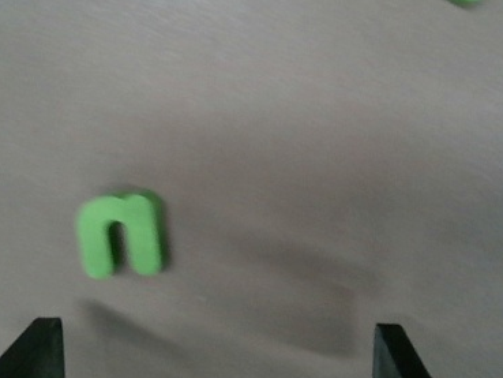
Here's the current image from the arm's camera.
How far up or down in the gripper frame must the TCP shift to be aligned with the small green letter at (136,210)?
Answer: 4.5 cm up
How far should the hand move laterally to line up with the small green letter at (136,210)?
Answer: 2.3 cm to the left
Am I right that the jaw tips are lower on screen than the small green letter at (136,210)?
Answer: yes
